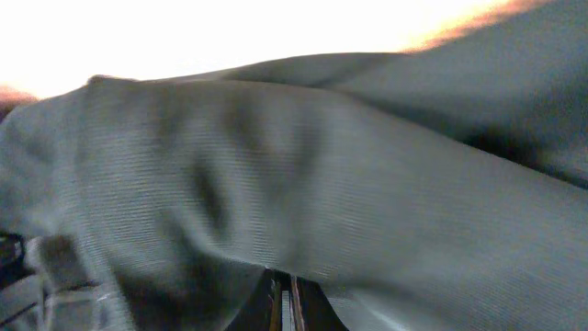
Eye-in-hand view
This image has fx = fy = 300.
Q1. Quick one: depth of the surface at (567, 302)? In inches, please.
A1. Close to 3.2 in.

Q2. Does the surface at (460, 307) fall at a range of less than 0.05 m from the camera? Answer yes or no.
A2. No.

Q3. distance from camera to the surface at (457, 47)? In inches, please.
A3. The camera is 3.5 in from the surface at (457, 47).

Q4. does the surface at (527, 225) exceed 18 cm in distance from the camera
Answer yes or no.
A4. No.

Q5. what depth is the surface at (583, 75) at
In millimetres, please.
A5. 78 mm from the camera.

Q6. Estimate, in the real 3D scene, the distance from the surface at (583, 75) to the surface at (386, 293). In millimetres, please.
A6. Just about 80 mm.

